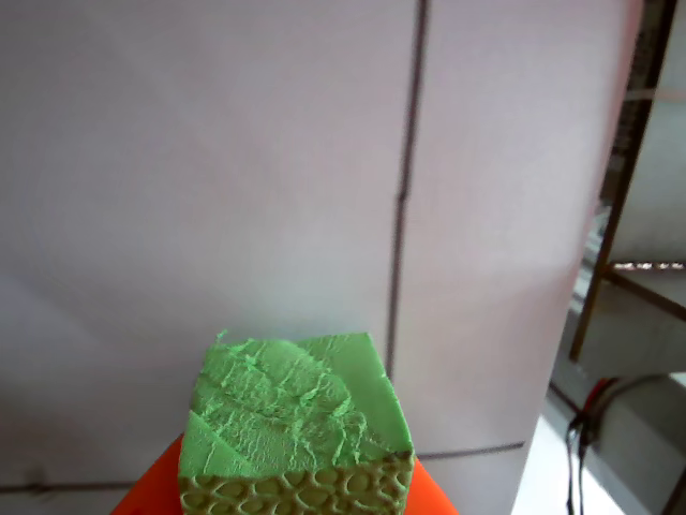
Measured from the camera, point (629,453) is 17 centimeters away.
